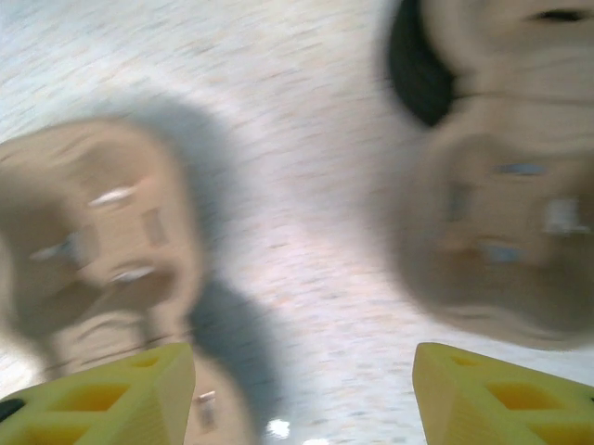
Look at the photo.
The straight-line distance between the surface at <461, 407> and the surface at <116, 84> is 8.8 inches.
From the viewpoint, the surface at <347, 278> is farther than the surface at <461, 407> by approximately 5.5 inches.
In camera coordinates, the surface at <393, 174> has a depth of 8.2 inches.
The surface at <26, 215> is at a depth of 7.2 inches.
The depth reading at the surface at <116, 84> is 8.1 inches.
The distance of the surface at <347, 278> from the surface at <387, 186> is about 2.2 inches.
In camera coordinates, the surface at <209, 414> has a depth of 7.8 inches.
